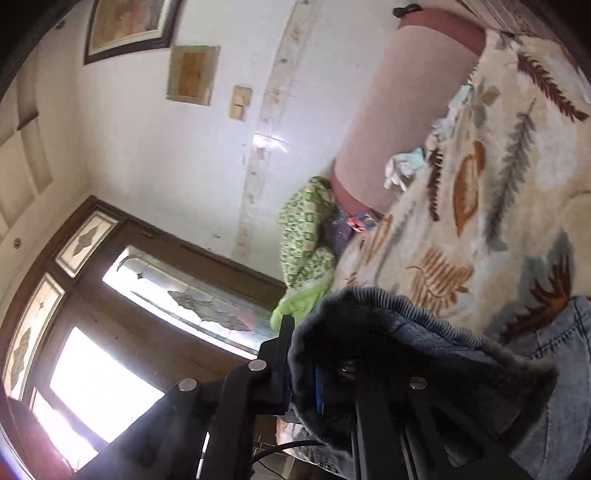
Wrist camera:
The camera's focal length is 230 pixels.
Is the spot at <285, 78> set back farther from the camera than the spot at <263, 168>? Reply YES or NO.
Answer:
NO
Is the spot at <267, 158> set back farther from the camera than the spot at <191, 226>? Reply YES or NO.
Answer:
NO
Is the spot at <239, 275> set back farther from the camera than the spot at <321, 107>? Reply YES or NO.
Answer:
YES
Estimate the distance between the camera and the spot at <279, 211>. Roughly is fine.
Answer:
The spot at <279, 211> sits about 124 cm away.
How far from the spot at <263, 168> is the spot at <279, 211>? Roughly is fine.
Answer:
Just about 27 cm.
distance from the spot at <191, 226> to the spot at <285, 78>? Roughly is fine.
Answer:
121 cm
